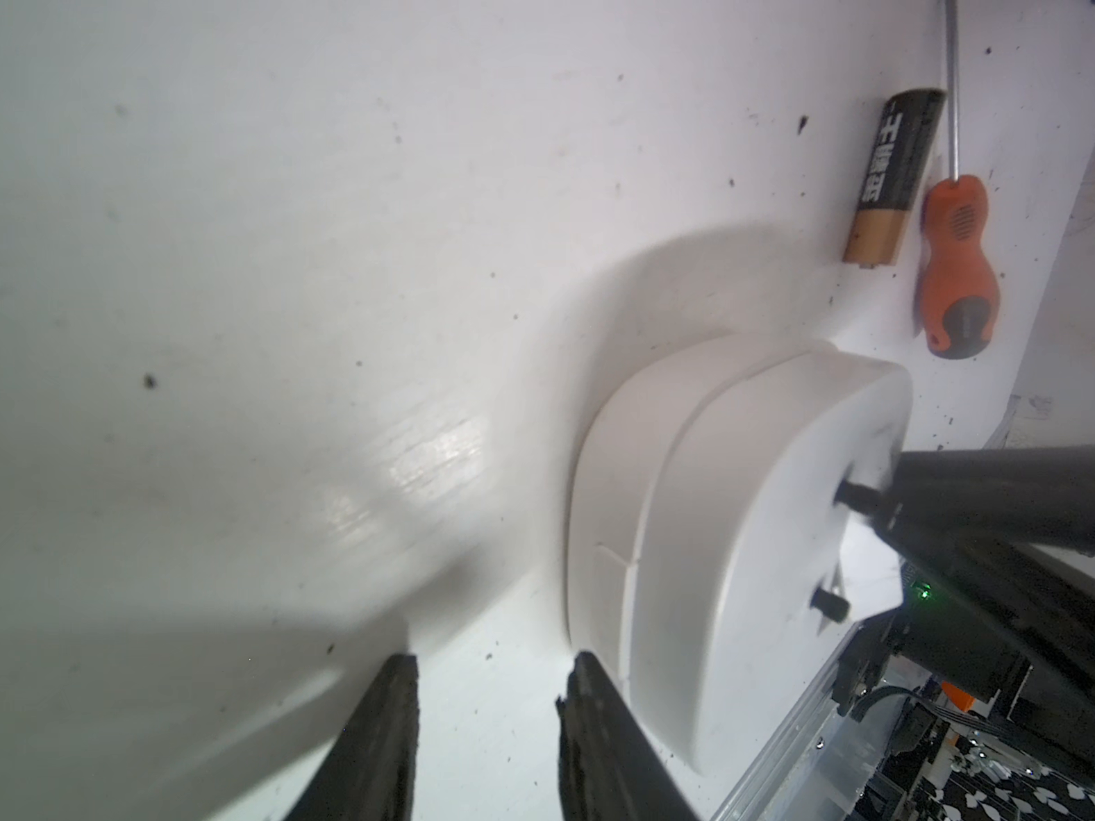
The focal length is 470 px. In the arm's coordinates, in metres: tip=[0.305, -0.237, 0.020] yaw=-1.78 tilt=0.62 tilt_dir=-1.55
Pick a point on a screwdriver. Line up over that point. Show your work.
Screwdriver: pixel (959, 287)
Where the gripper would land: (467, 638)
Gap right in the picture ≈ 0.240 m
Gap up in the picture ≈ 0.059 m
Picture right, in the arm's axes = (cos(yaw), sin(yaw)) = (cos(-1.78), sin(-1.78)) = (-0.208, -0.978)
Picture up, in the arm's axes = (-sin(yaw), cos(yaw)) = (0.978, -0.208)
Move = gap right × picture right + gap up × picture up = 0.240 × (-0.208, -0.978) + 0.059 × (0.978, -0.208) = (0.008, -0.247) m
New position = tip + move = (0.305, -0.237) + (0.008, -0.247) = (0.313, -0.484) m
Distance to move = √(0.008² + (-0.247)²) = 0.247 m
Lined up before moving (within 0.02 m)? 0.247 ≥ 0.02, so no
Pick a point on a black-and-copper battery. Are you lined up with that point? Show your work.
Black-and-copper battery: pixel (908, 123)
Where the gripper would land: (467, 638)
Gap right in the picture ≈ 0.155 m
Gap up in the picture ≈ 0.110 m
Picture right, in the arm's axes = (cos(yaw), sin(yaw)) = (cos(-1.78), sin(-1.78)) = (-0.208, -0.978)
Picture up, in the arm's axes = (-sin(yaw), cos(yaw)) = (0.978, -0.208)
Move = gap right × picture right + gap up × picture up = 0.155 × (-0.208, -0.978) + 0.110 × (0.978, -0.208) = (0.075, -0.174) m
New position = tip + move = (0.305, -0.237) + (0.075, -0.174) = (0.380, -0.411) m
Distance to move = √(0.075² + (-0.174)²) = 0.189 m
Lined up (within 0.02 m)? 0.189 ≥ 0.02, so no
